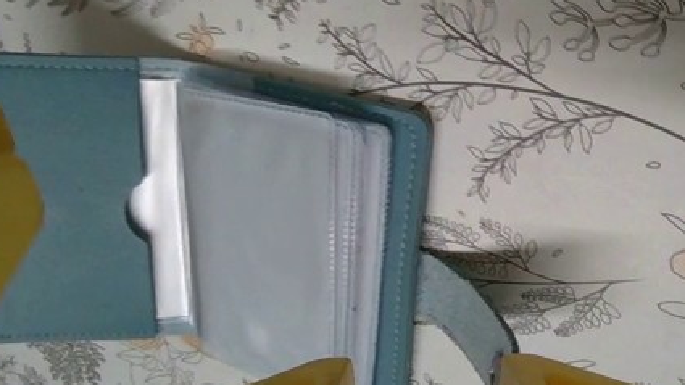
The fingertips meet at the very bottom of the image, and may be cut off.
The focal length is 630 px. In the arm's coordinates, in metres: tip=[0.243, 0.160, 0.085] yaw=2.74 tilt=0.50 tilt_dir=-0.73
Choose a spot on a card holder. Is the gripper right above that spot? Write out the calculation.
Card holder: pixel (63, 195)
Going straight down, the gripper lands at: (561, 209)
Gap right in the picture ≈ -0.158 m
Gap up in the picture ≈ -0.012 m, after correcting for the viewing angle (in raw pixels, the point is above the landing spot)
Picture right, in the arm's axes = (cos(yaw), sin(yaw)) = (cos(2.74), sin(2.74)) = (-0.920, 0.391)
Picture up, in the arm's axes = (-sin(yaw), cos(yaw)) = (-0.391, -0.920)
Move = gap right · picture right + gap up · picture up = -0.158 · (-0.920, 0.391) + (-0.012) · (-0.391, -0.920) = (0.150, -0.051) m
New position = tip + move = (0.243, 0.160) + (0.150, -0.051) = (0.393, 0.109) m
Distance to move = √(0.150² + (-0.051)²) = 0.158 m
Lined up (within 0.02 m)? 0.158 ≥ 0.02, so no
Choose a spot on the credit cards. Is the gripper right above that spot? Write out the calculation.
Credit cards: pixel (166, 244)
Going straight down, the gripper lands at: (561, 209)
Gap right in the picture ≈ -0.133 m
Gap up in the picture ≈ -0.032 m
Picture right, in the arm's axes = (cos(yaw), sin(yaw)) = (cos(2.74), sin(2.74)) = (-0.920, 0.391)
Picture up, in the arm's axes = (-sin(yaw), cos(yaw)) = (-0.391, -0.920)
Move = gap right · picture right + gap up · picture up = -0.133 · (-0.920, 0.391) + (-0.032) · (-0.391, -0.920) = (0.135, -0.023) m
New position = tip + move = (0.243, 0.160) + (0.135, -0.023) = (0.378, 0.137) m
Distance to move = √(0.135² + (-0.023)²) = 0.137 m
Lined up (within 0.02 m)? 0.137 ≥ 0.02, so no
